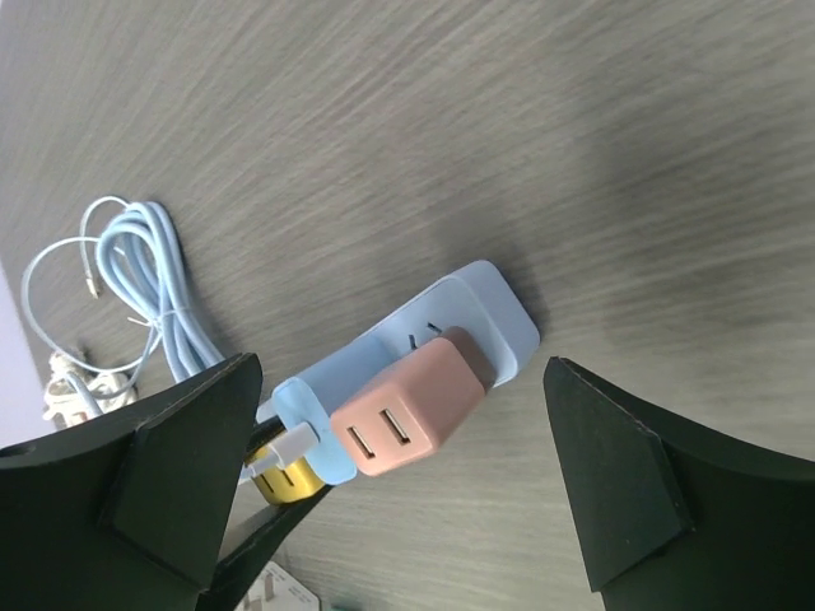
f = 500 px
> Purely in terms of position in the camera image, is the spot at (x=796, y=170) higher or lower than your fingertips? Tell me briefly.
The spot at (x=796, y=170) is higher in the camera image.
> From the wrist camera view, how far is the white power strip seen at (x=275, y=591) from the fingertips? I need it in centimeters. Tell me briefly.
That's about 29.0 cm.
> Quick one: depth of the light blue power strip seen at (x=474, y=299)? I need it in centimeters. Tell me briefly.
Its depth is about 17.1 cm.
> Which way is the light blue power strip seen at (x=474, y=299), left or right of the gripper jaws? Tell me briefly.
I'd say right.
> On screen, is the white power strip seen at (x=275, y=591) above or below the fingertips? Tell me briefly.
The white power strip seen at (x=275, y=591) appears below the fingertips in the photo.
